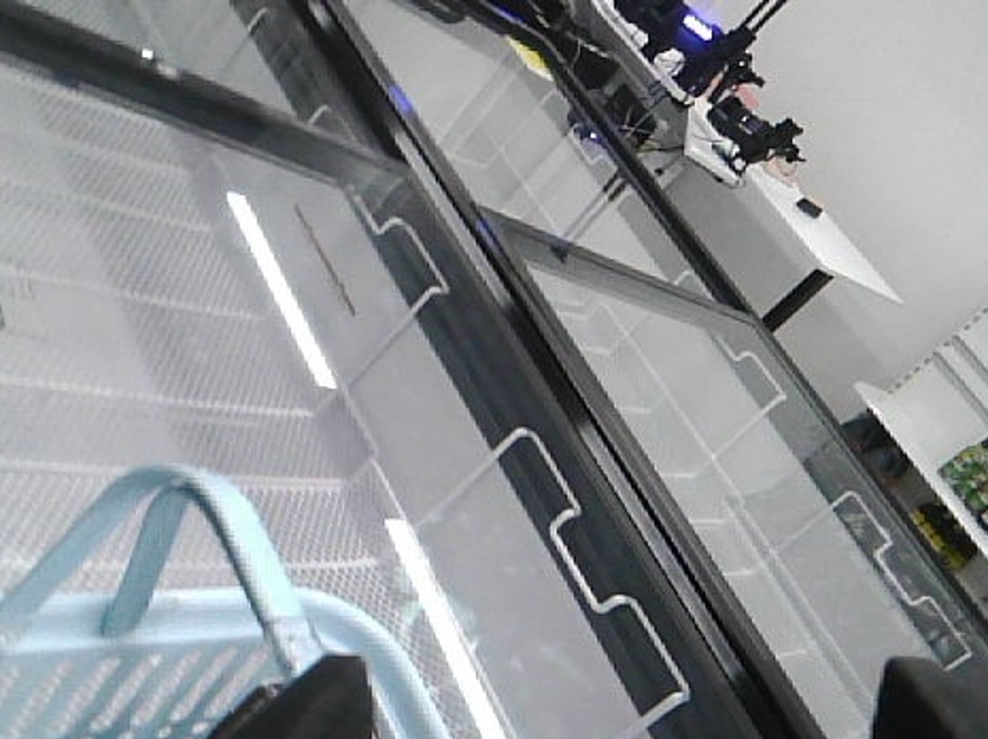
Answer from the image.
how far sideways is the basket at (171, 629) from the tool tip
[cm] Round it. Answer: left by 16
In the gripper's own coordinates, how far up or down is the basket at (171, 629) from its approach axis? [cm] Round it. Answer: down by 12
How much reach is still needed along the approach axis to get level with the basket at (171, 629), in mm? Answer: 234
